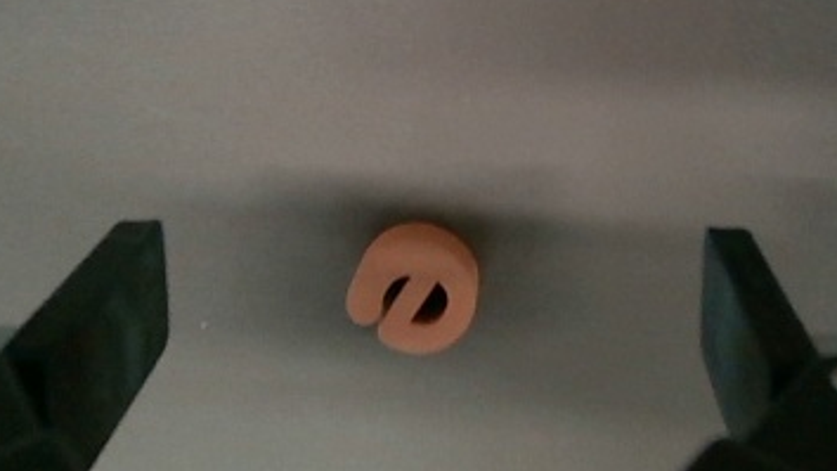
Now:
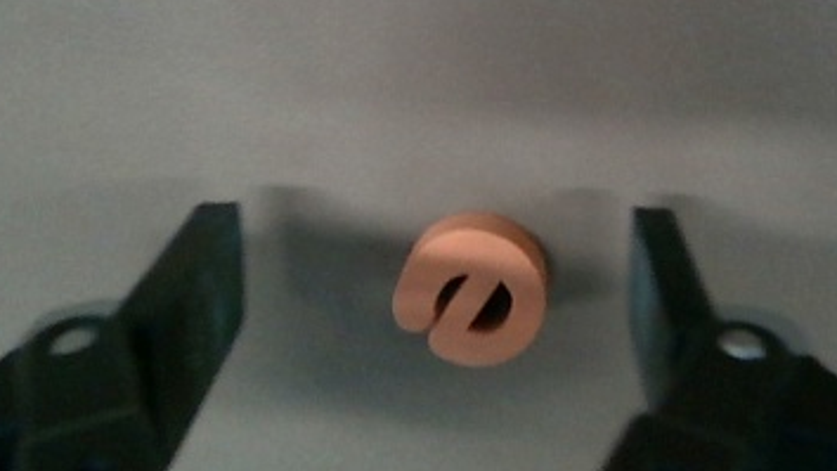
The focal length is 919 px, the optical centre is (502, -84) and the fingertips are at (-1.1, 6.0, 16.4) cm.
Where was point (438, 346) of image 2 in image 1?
[386, 337]
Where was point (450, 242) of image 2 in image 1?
[393, 248]
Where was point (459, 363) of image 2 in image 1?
[405, 351]
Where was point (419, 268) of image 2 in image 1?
[369, 269]
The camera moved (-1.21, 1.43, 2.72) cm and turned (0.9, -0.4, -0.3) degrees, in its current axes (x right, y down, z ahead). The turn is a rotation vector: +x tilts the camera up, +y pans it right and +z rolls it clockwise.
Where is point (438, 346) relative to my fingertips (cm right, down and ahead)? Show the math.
In image 1: (386, 337)
Lens distortion: small
With the camera's turn undone = (386, 337) rotated by (-0.9, 0.4, 0.3) degrees = (389, 354)
Disparity in x = 389 - 438 = -49 px
Pixels from centre = 389 - 502 = -113 px
Depth = (focal length * move right - pixels from centre * move ahead) / disparity = (919 * (-1.21) - (-113) * 2.72) / (-49) = (-1111.99 - (-307.36)) / (-49) = -804.63 / (-49) = 16.4 cm
Right of the camera = (x - centre x) * depth / focal length = (438 - 502) * 16.4 / 919 = -1.1 cm
Down from the camera = (y - centre y) * depth / focal length = (346 - (-84)) * 16.4 / 919 = 7.7 cm
From the fingertips = (right, down, depth) - fingertips = (-1.1, 7.7, 16.4) - (-1.1, 6.0, 16.4) = (0.0, 1.7, 0.0) cm
Would the fingertips close on that exact spot? maybe
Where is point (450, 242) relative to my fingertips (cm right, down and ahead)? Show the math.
In image 1: (393, 248)
Lens distortion: small
With the camera's turn undone = (393, 248) rotated by (-0.9, 0.4, 0.3) degrees = (397, 264)
Disparity in x = 397 - 450 = -53 px
Pixels from centre = 397 - 502 = -105 px
Depth = (focal length * move right - pixels from centre * move ahead) / disparity = (919 * (-1.21) - (-105) * 2.72) / (-53) = (-1111.99 - (-285.6)) / (-53) = -826.39 / (-53) = 15.6 cm
Right of the camera = (x - centre x) * depth / focal length = (450 - 502) * 15.6 / 919 = -0.9 cm
Down from the camera = (y - centre y) * depth / focal length = (242 - (-84)) * 15.6 / 919 = 5.5 cm
From the fingertips = (right, down, depth) - fingertips = (-0.9, 5.5, 15.6) - (-1.1, 6.0, 16.4) = (0.2, -0.5, -0.8) cm
Would the fingertips close on that exact spot? yes
